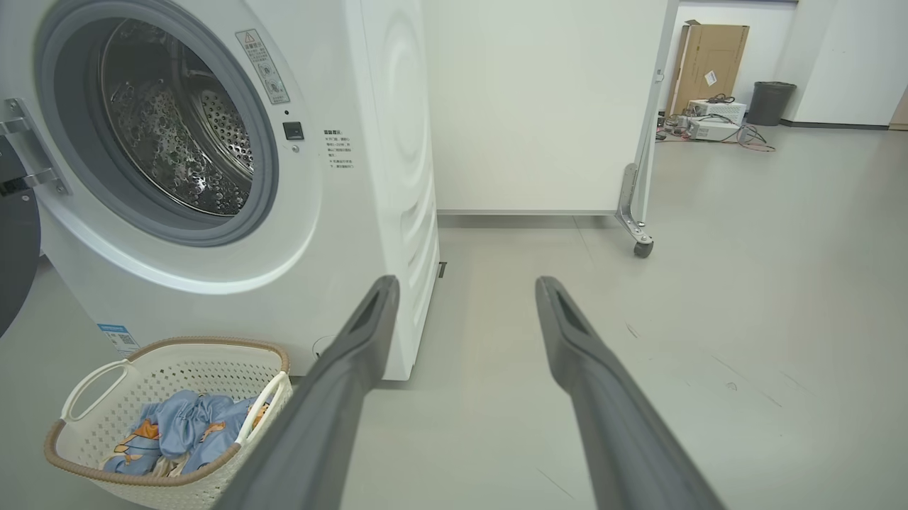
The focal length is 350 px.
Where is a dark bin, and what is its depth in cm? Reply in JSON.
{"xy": [770, 91], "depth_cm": 220.2}
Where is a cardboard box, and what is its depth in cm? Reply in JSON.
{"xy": [711, 48], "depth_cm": 229.3}
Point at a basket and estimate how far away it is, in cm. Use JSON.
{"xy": [235, 367], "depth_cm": 58.7}
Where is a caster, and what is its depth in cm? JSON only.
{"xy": [641, 248], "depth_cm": 97.9}
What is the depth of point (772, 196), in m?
1.31
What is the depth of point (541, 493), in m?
0.48
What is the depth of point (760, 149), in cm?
188.3
